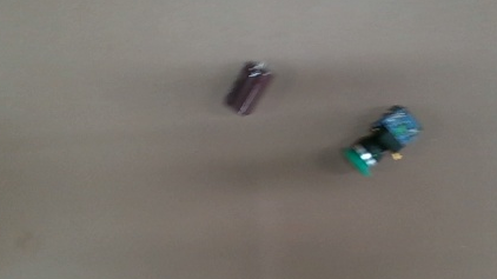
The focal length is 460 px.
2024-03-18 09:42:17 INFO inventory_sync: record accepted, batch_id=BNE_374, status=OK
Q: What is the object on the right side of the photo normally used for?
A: It appears to be a push button, which is normally pressed to operate an electrical circuit or machine.
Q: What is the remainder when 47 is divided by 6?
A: The remainder is 5.
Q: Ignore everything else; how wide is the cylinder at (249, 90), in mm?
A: approx. 31 millimeters
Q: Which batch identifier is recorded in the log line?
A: BNE_374
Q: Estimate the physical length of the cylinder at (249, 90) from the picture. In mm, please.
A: approx. 56 millimeters
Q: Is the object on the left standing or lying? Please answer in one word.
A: Lying
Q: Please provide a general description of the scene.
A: Two small objects rest apart from each other on a plain brownish-grey surface. One is a dark maroon cylinder, and the other appears to be a push button with a green cap, a black middle section and a blue rear part. The image is somewhat blurred.
